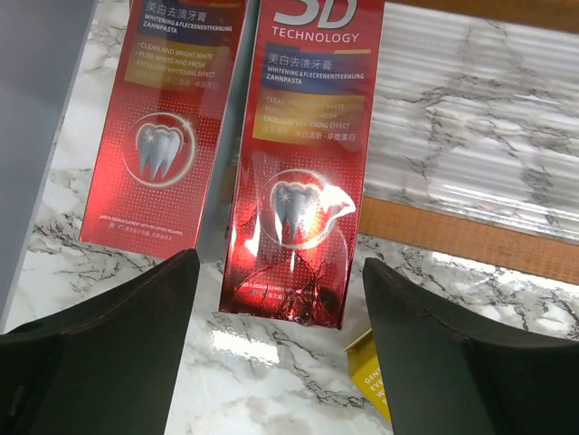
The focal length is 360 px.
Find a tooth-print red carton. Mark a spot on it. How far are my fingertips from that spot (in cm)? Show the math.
Where the fingertips would meet: pixel (276, 266), depth: about 14.9 cm
Tooth-print red carton: pixel (308, 112), depth: about 15.6 cm
Ahead = object depth - fingertip depth = 15.6 - 14.9 = 0.7 cm
Right of the fingertips: about 1.4 cm
Down from the fingertips: about -6.6 cm
Distance = sqrt(ahead^2 + right^2 + down^2) = sqrt(0.7^2 + 1.4^2 + (-6.6)^2) = 6.8 cm
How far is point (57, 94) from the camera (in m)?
0.260
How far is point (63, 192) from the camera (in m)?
0.232
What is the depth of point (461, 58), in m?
0.210
